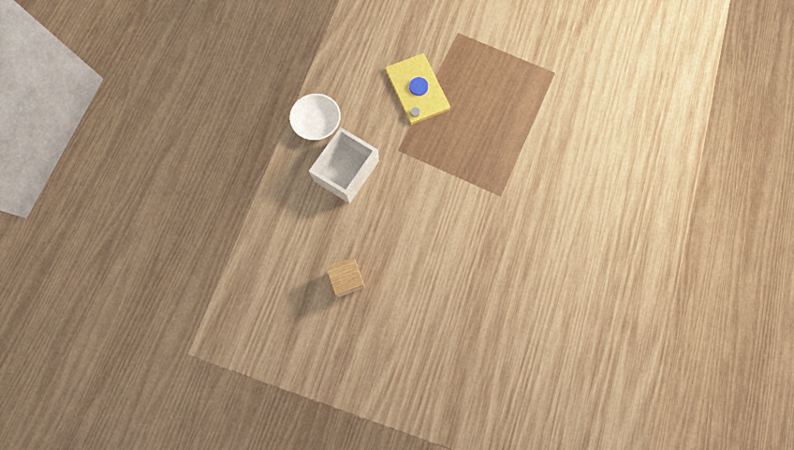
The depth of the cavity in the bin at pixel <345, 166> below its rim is 5.1 cm.
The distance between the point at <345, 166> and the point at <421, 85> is 23.0 cm.
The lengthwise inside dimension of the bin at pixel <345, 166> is 9.1 cm.
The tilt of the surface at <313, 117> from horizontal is 0°.
